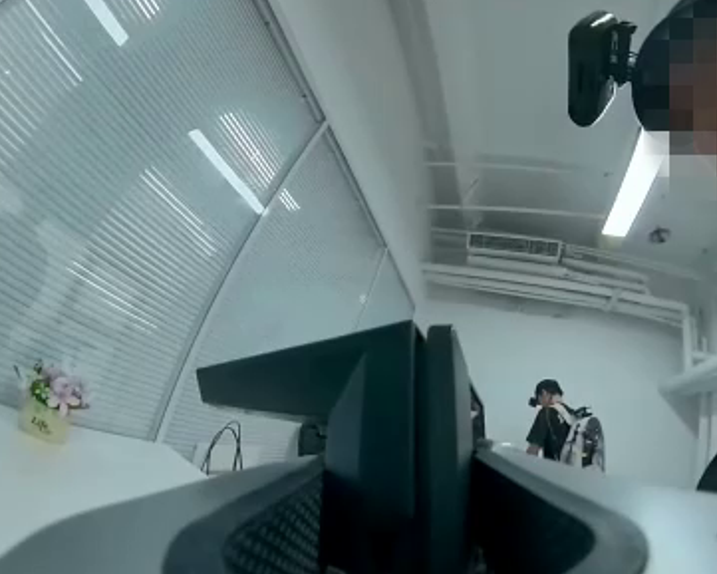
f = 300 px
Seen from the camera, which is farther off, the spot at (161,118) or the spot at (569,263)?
the spot at (569,263)
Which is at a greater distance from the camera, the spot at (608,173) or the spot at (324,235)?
the spot at (608,173)
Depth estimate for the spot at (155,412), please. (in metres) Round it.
approx. 0.9 meters
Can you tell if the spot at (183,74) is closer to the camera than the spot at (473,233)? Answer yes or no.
yes
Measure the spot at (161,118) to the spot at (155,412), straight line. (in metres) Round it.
approx. 0.9 meters
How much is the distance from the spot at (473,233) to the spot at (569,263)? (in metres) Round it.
approx. 1.0 meters
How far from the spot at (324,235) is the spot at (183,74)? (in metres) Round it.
approx. 1.0 meters
